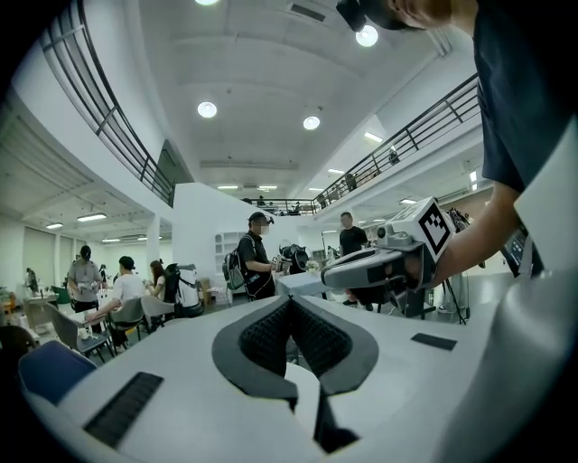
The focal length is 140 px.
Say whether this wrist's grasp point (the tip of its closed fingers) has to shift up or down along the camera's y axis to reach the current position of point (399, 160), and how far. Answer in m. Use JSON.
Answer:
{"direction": "up", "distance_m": 2.046}

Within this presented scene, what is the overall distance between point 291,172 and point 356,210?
4.680 meters

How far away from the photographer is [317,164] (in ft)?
21.776

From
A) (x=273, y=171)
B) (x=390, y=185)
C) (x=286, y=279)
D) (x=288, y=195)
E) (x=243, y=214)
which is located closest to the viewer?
(x=286, y=279)

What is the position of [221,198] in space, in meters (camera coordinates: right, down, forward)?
(-2.264, -1.002, 4.278)

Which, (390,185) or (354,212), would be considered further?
(354,212)

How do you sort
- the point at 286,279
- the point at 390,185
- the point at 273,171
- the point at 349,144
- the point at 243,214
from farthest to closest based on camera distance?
1. the point at 273,171
2. the point at 349,144
3. the point at 243,214
4. the point at 390,185
5. the point at 286,279

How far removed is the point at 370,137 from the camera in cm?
509.2

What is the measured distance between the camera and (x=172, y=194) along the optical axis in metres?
3.899

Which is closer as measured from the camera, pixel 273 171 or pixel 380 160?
pixel 380 160

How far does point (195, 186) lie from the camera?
4.082 meters

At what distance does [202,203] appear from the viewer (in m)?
4.032

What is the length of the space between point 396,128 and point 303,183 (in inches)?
231.55

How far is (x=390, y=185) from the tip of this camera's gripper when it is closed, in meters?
4.347

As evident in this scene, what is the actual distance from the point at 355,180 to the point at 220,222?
513.4 cm

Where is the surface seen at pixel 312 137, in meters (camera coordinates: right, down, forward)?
(1.076, -4.116, 5.456)

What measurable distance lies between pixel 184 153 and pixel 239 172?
11.073ft

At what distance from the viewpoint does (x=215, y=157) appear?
5.982 metres

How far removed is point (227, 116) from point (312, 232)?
724.8 centimetres

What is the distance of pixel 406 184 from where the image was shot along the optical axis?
3.008 meters

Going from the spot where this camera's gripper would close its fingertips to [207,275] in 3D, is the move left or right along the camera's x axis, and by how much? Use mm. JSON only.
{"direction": "left", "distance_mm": 2409}

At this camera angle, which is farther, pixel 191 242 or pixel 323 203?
pixel 323 203

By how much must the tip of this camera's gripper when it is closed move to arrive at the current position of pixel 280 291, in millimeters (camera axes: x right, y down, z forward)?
(-135, 882, 1797)

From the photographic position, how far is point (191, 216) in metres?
3.831

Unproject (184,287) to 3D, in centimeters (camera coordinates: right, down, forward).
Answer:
(-225.4, 127.5, 240.2)

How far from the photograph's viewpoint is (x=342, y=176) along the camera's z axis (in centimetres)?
540.6

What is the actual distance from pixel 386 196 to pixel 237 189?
855.8 centimetres
